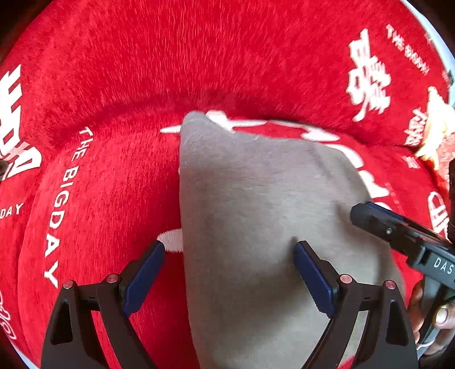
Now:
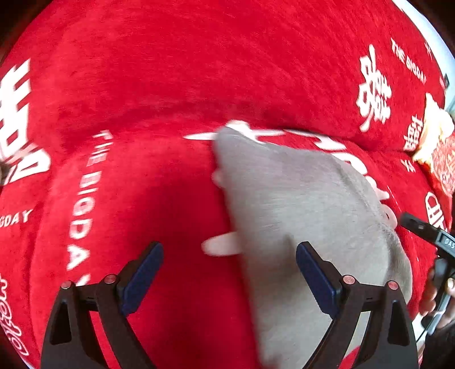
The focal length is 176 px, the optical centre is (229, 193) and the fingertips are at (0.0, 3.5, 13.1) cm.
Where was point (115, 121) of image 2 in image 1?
[94, 118]
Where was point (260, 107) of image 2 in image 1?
[232, 95]
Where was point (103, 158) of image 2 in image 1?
[84, 154]
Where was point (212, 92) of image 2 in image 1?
[178, 82]
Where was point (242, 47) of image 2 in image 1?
[210, 34]
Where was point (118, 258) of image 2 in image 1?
[83, 248]
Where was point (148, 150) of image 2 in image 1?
[124, 145]
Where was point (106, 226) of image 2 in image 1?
[76, 217]
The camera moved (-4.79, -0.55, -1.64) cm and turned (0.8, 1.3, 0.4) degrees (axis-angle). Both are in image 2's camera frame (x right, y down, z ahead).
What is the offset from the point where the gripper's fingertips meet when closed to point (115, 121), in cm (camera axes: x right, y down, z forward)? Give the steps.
Same point in image 1: (94, 118)
Lens distortion: too large to triangulate
Depth by eye ≈ 22.1 cm
Right of the camera ≈ -18.4 cm
Down from the camera ≈ -11.6 cm
From the fingertips = (right, down, depth) - fingertips = (-18.4, -11.6, 22.1) - (0.0, 3.5, 13.1) = (-18.4, -15.1, 9.0) cm
Between the fingers? no
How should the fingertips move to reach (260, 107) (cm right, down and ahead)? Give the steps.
Same point in image 1: (232, 95)
Lens distortion: too large to triangulate
Depth by eye ≈ 24.1 cm
Right of the camera ≈ 4.8 cm
Down from the camera ≈ -13.1 cm
From the fingertips = (right, down, depth) - fingertips = (4.8, -13.1, 24.1) - (0.0, 3.5, 13.1) = (4.8, -16.6, 11.0) cm
Between the fingers? no
